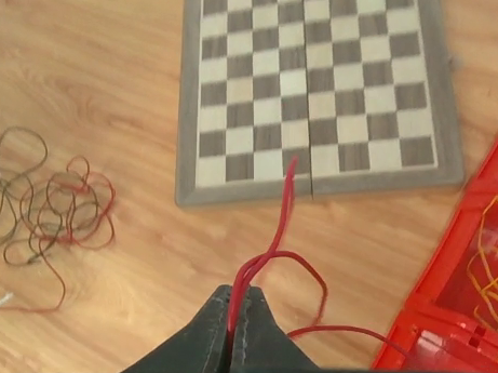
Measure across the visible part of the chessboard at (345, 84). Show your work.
Actual span ≈ 28.6 cm
Edge pixels: (181, 97), (450, 77)
Span in pixels = sqrt((450 - 181)^2 + (97 - 77)^2) = 270 px
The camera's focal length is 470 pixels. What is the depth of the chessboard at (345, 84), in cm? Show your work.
Depth = focal length * actual span / span in pixels = 470 * 28.6 / 270 = 49.8 cm
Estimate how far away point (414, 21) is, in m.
0.489
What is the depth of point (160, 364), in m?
0.085
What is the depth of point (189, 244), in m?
0.499
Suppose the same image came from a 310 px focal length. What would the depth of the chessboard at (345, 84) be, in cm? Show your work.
Depth = focal length * actual span / span in pixels = 310 * 28.6 / 270 = 32.8 cm
